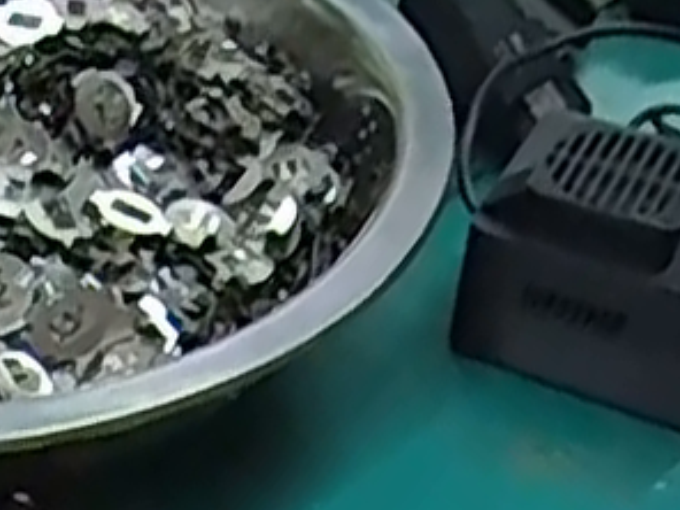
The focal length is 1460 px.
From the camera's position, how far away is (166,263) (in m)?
0.35

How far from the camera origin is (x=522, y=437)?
1.314 feet

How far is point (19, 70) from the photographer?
37.6 centimetres

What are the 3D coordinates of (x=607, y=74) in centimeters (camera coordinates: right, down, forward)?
(10.8, -7.4, 61.9)

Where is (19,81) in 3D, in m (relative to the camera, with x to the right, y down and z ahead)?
(-0.083, -0.045, 0.374)

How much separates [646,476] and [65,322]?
162mm

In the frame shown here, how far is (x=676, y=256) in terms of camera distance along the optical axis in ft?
1.28

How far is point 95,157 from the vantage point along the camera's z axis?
36.8 cm

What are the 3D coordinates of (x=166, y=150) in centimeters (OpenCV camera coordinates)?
(-4.6, -2.8, 38.2)

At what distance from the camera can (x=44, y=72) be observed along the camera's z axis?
38.1 cm

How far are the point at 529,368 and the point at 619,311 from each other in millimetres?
36

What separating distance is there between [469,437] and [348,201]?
0.241ft

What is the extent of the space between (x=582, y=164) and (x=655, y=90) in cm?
21.7

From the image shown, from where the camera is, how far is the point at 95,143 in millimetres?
372

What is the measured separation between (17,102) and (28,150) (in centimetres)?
1.7

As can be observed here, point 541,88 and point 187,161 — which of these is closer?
point 187,161

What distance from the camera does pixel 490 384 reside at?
416 millimetres

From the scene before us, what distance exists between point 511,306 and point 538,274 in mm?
15

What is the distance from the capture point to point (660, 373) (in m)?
0.40

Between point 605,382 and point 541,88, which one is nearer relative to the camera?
point 605,382
